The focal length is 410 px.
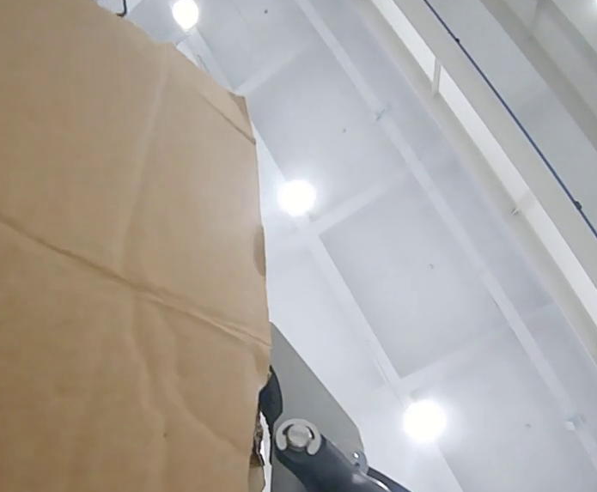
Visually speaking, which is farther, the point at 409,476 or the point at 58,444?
the point at 409,476

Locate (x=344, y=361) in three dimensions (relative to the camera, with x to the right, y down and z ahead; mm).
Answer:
(597, 1440, 5120)

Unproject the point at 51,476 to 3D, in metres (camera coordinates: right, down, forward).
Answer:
(-0.037, 0.034, 0.052)

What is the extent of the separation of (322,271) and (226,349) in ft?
17.468

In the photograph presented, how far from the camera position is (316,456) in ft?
0.262

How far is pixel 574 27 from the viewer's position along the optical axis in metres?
4.357

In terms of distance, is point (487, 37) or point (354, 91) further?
point (354, 91)

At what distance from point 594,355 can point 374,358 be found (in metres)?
2.249

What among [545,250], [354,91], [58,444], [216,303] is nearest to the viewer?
[58,444]

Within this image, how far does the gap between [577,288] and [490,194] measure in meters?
1.302

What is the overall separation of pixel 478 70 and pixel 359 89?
1.405m

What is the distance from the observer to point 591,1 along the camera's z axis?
4.628m

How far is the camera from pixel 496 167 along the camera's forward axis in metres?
4.664

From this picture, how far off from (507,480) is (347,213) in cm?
364.7

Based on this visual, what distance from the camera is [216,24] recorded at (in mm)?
5899

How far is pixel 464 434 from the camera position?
15.350 ft

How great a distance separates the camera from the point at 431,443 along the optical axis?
481.0cm

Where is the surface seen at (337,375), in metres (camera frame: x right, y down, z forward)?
(0.504, 1.627, 5.096)

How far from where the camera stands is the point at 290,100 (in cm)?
573.4

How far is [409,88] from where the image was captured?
17.571ft

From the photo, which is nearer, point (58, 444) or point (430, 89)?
point (58, 444)

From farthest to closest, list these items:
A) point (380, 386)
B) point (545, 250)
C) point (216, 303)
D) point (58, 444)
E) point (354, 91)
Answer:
point (354, 91) → point (380, 386) → point (545, 250) → point (216, 303) → point (58, 444)

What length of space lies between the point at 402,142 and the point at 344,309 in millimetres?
2119
